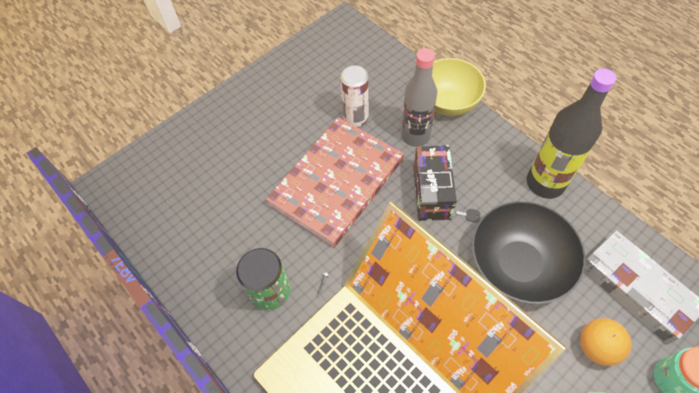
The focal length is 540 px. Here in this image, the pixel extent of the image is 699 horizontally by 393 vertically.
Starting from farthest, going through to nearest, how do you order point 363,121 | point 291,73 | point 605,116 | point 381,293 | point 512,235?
point 605,116, point 291,73, point 363,121, point 512,235, point 381,293

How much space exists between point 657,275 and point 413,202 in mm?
433

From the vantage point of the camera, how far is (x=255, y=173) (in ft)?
3.532

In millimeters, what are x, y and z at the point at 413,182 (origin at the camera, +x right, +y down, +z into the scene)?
(125, -27, 1053)

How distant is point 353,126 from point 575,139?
42.9cm

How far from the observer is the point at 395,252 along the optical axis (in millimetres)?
852

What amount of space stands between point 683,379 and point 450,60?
71.1cm

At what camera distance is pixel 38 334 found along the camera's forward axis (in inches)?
60.68

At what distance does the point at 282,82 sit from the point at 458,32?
1293 millimetres

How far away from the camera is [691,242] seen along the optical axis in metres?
1.752

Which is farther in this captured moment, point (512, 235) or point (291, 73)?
point (291, 73)

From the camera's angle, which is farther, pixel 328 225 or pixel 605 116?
pixel 605 116

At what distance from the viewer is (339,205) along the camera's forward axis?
1007mm

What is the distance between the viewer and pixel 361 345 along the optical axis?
889 mm

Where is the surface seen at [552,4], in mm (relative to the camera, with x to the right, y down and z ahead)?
(877, -830, 2308)

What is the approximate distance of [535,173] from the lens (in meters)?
0.994

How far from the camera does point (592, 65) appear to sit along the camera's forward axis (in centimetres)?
213.2

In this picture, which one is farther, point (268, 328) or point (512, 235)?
point (512, 235)

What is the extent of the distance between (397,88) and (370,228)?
13.53 inches

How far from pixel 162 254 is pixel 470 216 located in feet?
1.903

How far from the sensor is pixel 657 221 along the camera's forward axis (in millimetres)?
1793

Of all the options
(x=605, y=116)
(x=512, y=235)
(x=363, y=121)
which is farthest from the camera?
(x=605, y=116)

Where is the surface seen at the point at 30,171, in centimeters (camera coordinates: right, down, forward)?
(-118.0, -9.4, 198.2)
